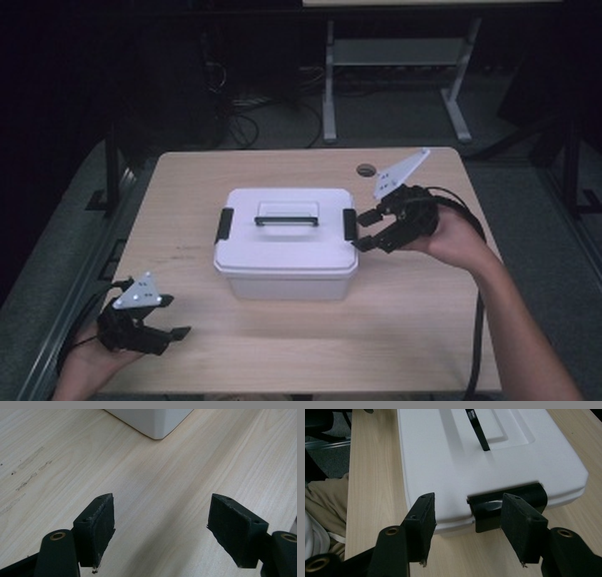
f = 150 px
Say whether the black latch seen at column 487, row 514 is located less than 8cm from the camera that shot this. Reply YES or NO.
=> NO.
is the point at column 497, row 471 nearer to camera compared to the point at column 576, row 521
Reply YES or NO.
=> YES.
Okay, the point at column 494, row 463 versus the point at column 385, row 537: which one's closer to the camera?
=> The point at column 385, row 537.
